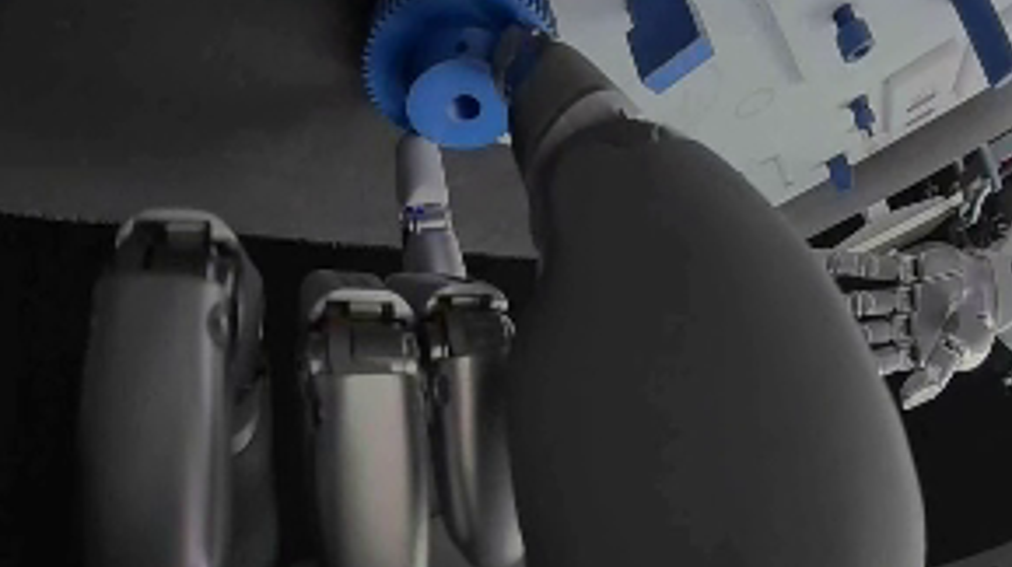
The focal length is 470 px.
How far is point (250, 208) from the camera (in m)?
0.195
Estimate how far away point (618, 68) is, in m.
0.170
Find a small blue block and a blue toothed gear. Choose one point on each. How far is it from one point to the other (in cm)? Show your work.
Small blue block: pixel (667, 36), depth ≈ 12.6 cm
Blue toothed gear: pixel (435, 33), depth ≈ 12.6 cm
Offset across the image ≈ 6.5 cm
Depth offset = 12.6 - 12.6 = 0.0 cm
Distance = sqrt(offset across the image^2 + depth offset^2) = sqrt(6.5^2 + 0.0^2) = 6.5 cm
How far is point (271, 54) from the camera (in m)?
0.127
